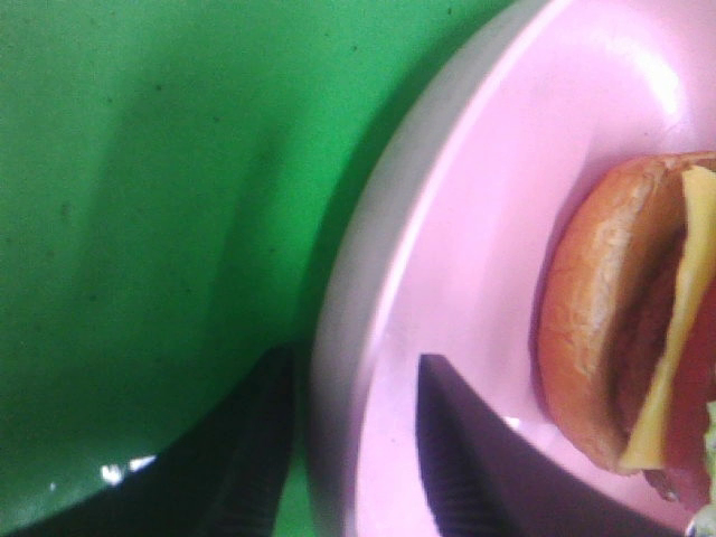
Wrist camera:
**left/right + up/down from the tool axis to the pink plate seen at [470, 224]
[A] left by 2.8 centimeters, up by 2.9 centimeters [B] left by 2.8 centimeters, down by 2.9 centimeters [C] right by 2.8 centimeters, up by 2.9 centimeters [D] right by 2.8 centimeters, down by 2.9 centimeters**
[C]

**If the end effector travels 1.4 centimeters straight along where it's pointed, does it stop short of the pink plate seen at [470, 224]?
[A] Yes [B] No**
[A]

